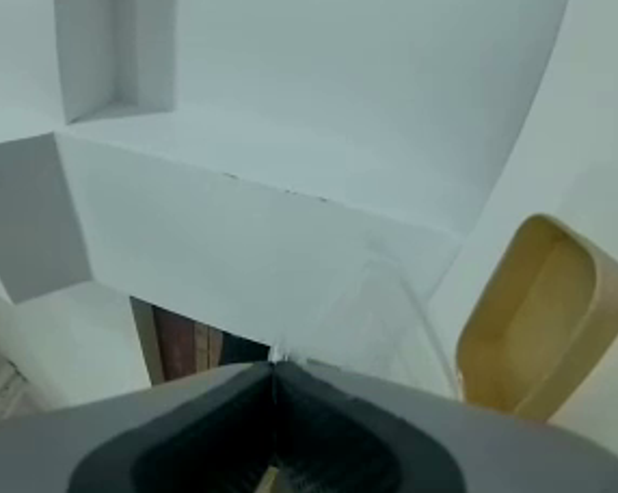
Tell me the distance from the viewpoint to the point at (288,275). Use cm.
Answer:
55.1 cm
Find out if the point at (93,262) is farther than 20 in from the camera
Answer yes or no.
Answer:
Yes
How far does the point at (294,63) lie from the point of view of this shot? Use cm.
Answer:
49.5 cm
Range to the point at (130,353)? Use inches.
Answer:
40.2 in
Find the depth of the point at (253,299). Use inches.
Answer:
24.0 in
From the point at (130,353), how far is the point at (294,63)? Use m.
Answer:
1.044 m
